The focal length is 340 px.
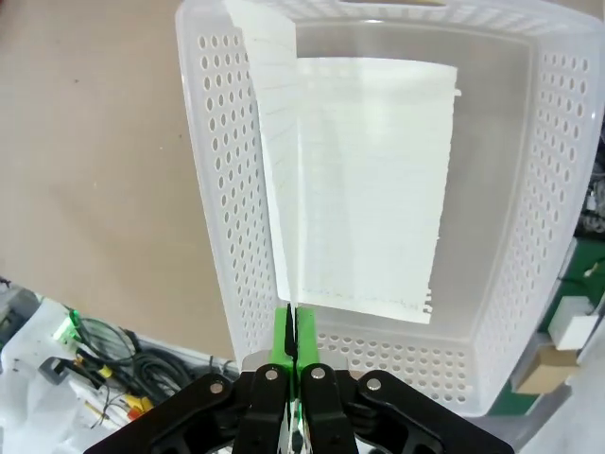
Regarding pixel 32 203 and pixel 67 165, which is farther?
pixel 32 203

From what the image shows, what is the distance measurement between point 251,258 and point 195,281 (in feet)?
0.393

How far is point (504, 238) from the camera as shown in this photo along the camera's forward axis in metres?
0.231

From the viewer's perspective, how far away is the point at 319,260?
286 mm

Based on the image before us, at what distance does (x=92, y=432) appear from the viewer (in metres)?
0.935

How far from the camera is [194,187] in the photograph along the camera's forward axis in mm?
286

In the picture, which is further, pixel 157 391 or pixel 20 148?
pixel 157 391

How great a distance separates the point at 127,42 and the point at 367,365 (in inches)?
13.69

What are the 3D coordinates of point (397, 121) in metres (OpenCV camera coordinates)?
(0.062, -0.075, 0.213)

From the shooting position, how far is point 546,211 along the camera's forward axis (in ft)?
0.548

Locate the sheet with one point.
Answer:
(279, 170)

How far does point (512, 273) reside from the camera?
8.45 inches

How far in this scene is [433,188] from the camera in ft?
0.750

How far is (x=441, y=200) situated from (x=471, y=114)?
0.065 m

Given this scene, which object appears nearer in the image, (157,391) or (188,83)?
(188,83)

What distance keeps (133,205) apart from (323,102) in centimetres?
21.8

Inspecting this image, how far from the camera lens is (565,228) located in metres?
0.145

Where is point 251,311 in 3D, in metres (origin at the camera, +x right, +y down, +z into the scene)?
(-0.042, 0.062, 0.273)
